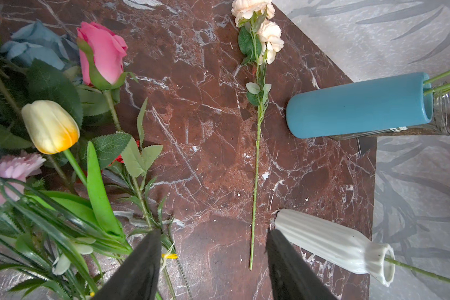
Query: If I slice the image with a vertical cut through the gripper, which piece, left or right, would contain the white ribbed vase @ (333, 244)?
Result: Right.
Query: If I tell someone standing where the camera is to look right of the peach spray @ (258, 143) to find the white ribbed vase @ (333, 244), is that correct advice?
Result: Yes.
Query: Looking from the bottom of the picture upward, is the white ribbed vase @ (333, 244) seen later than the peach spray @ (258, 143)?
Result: No.
